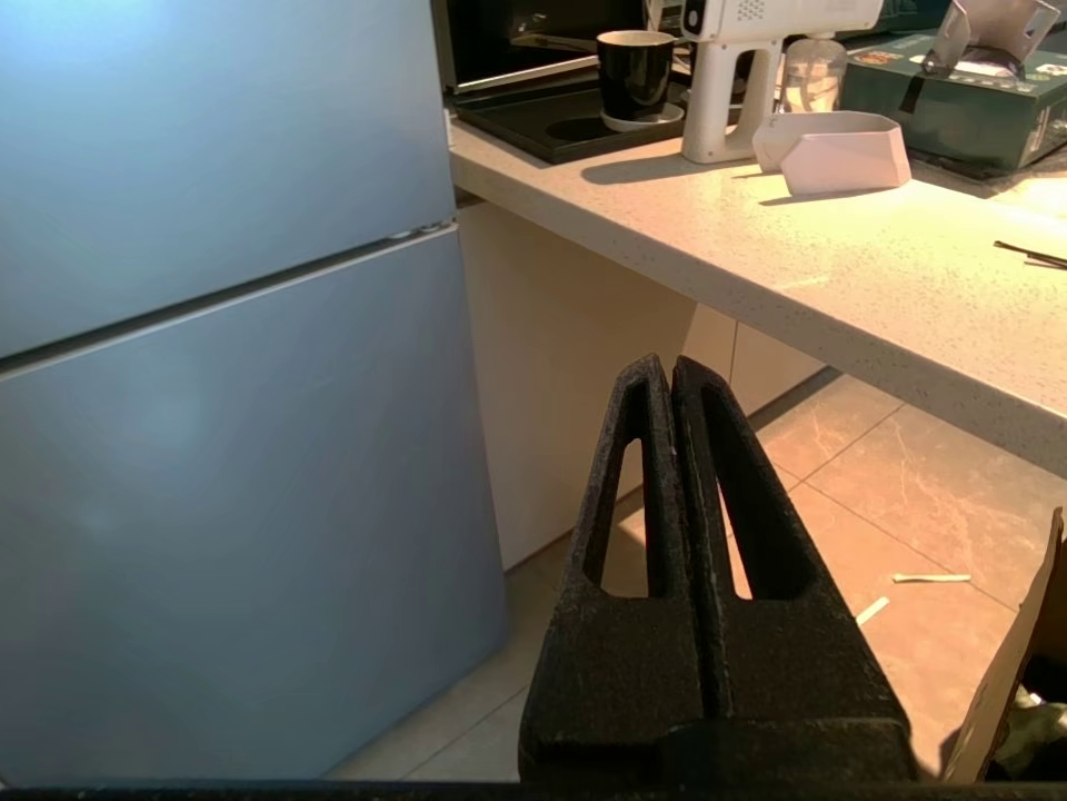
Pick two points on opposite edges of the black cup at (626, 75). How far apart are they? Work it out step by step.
Real span ~ 8.0 cm
Opposite edges: (600, 75), (668, 75)
Span in the image = 668 - 600 = 68 px
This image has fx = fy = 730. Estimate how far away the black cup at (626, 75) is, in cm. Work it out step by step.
Depth = focal length * real span / span in the image = 730 * 8.0 / 68 = 85.9 cm
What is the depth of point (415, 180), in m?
0.752
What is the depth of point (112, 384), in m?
0.642
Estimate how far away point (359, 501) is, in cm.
88.9
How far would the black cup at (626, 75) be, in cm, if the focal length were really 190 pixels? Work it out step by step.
Depth = focal length * real span / span in the image = 190 * 8.0 / 68 = 22.4 cm
